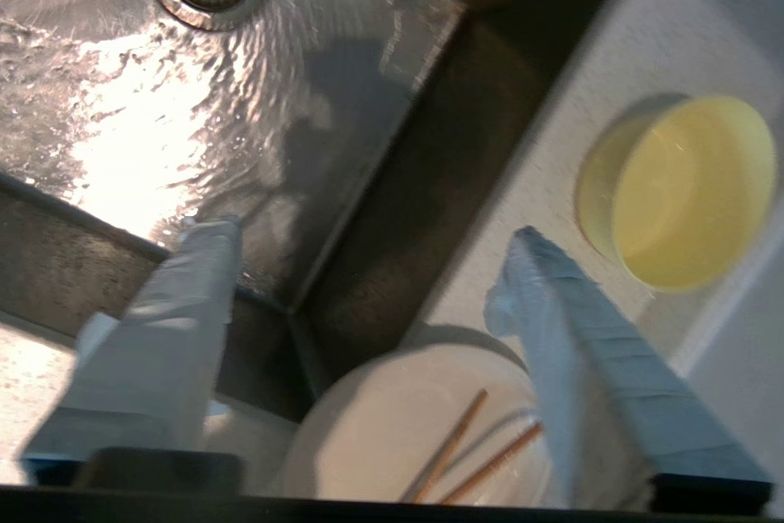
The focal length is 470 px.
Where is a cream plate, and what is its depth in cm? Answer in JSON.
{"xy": [385, 430], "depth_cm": 33.6}
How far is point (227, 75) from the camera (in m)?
0.472
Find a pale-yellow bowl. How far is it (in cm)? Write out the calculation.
Location: (684, 188)
Edge pixels: (606, 130), (755, 237)
Size in pixels = √((755 − 606)² + (237 − 130)²) = 183 px
True size ≈ 12.1 cm
Distance from the camera = focal length × true size / size in pixels = 470 × 12.1 / 183 = 31.1 cm
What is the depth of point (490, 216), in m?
0.317
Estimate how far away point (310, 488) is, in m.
0.322
